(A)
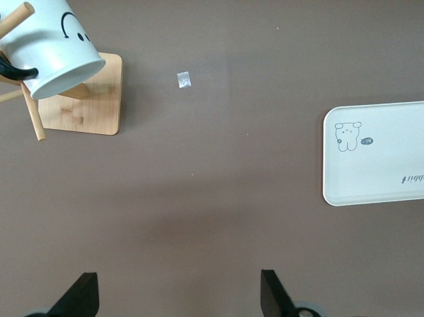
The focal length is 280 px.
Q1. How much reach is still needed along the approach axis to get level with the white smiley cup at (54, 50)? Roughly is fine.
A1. 134 millimetres

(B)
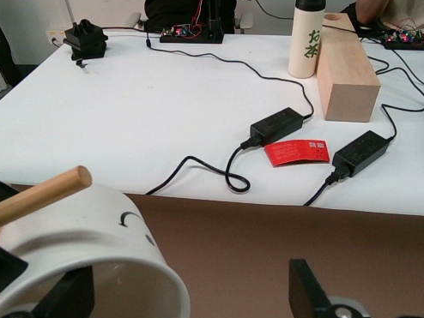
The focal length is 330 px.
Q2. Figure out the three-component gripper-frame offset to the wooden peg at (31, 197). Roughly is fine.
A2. Left: 65 millimetres; up: 42 millimetres; back: 25 millimetres

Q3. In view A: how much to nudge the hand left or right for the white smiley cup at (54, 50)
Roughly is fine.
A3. Left: 139 millimetres

